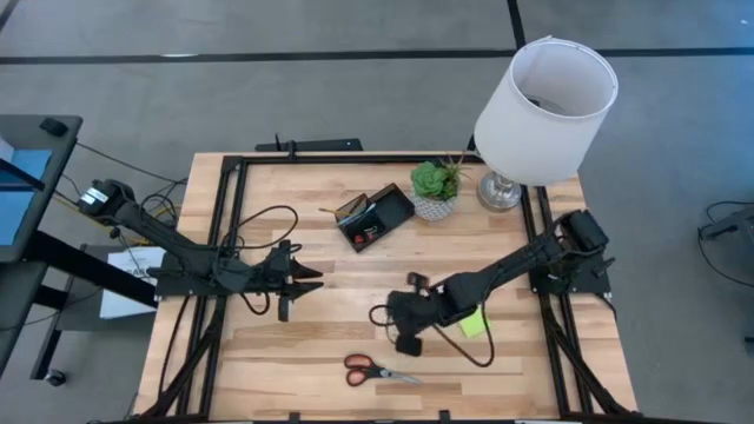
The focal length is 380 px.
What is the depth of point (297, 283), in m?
0.818
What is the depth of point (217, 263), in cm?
72.9
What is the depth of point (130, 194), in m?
0.760
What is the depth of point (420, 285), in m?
0.875
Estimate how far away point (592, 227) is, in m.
0.664
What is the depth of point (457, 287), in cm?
71.4
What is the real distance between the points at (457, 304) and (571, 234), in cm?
24.3
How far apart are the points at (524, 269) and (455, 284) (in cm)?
13.0
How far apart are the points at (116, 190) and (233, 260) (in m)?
0.286
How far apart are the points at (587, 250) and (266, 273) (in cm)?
61.8
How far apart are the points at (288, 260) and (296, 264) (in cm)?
3.1
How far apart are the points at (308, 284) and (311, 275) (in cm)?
3.5
